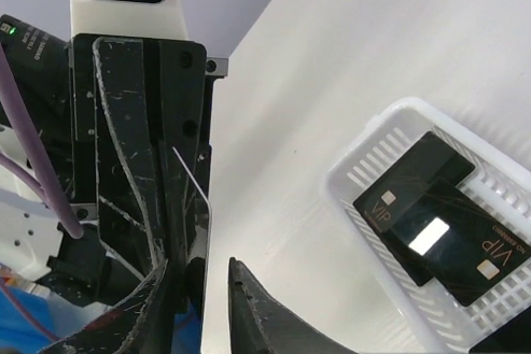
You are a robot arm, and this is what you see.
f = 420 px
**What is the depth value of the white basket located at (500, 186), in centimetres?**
28.3 centimetres

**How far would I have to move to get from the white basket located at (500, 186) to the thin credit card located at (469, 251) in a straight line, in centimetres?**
4.9 centimetres

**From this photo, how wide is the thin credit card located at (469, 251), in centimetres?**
5.4 centimetres

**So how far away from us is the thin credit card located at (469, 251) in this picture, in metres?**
0.281 metres

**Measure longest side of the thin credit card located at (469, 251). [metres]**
0.082 metres

